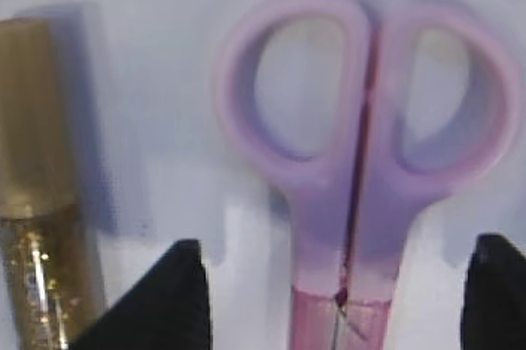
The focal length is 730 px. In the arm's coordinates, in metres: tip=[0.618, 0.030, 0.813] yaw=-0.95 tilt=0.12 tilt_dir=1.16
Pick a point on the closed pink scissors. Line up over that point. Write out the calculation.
Closed pink scissors: at (364, 166)
Spot straight below the gripper: (334, 221)
Gap right in the picture: about 0.005 m
Gap up in the picture: about 0.010 m
Picture right, in the arm's axes = (cos(yaw), sin(yaw)) = (cos(-0.95), sin(-0.95)) = (0.582, -0.813)
Picture up, in the arm's axes = (-sin(yaw), cos(yaw)) = (0.813, 0.582)
Move = gap right * picture right + gap up * picture up = 0.005 * (0.582, -0.813) + 0.010 * (0.813, 0.582) = (0.011, 0.002) m
Goal = tip + move = (0.618, 0.030) + (0.011, 0.002) = (0.629, 0.032) m
Distance to move = sqrt(0.011^2 + 0.002^2) = 0.011 m
Lined up to begin with (within 0.02 m)? 0.011 < 0.02, so yes
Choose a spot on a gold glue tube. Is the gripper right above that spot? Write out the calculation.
Gold glue tube: at (35, 201)
Spot straight below the gripper: (334, 221)
Gap right in the picture: about -0.051 m
Gap up in the picture: about 0.007 m
Picture right, in the arm's axes = (cos(yaw), sin(yaw)) = (cos(-0.95), sin(-0.95)) = (0.582, -0.813)
Picture up, in the arm's axes = (-sin(yaw), cos(yaw)) = (0.813, 0.582)
Move = gap right * picture right + gap up * picture up = -0.051 * (0.582, -0.813) + 0.007 * (0.813, 0.582) = (-0.024, 0.046) m
Goal = tip + move = (0.618, 0.030) + (-0.024, 0.046) = (0.594, 0.076) m
Distance to move = sqrt((-0.024)^2 + 0.046^2) = 0.052 m
Lined up (within 0.02 m)? 0.052 >= 0.02, so no
